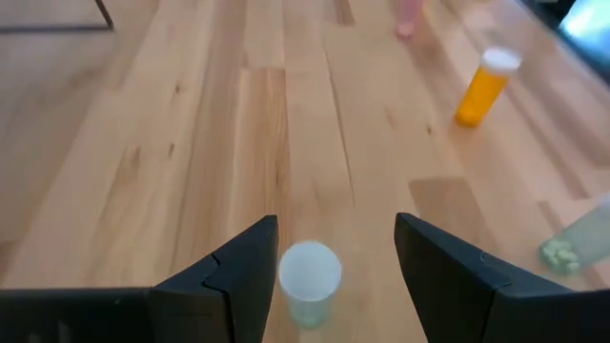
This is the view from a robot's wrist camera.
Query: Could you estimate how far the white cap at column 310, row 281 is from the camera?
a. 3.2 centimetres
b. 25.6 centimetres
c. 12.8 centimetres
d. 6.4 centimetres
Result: c.
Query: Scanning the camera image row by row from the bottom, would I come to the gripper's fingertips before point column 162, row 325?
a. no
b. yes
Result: a.
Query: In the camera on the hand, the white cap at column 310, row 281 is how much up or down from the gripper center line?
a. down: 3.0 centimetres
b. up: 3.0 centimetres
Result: a.
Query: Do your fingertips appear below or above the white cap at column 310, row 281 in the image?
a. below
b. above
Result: b.
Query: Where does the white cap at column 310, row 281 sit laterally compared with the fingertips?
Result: Left: 0.9 centimetres.
